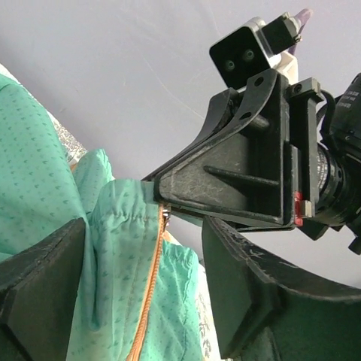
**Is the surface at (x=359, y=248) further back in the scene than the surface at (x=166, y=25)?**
no

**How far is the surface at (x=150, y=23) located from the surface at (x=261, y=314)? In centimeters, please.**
36.6

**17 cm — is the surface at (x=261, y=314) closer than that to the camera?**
yes

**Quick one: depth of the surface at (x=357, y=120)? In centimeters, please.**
25.1

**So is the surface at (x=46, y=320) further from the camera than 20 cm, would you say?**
no

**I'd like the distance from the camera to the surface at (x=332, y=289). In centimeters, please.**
7.0

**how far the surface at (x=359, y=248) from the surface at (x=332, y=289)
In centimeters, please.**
21.8

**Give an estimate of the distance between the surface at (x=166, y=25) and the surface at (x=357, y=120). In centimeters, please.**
23.3

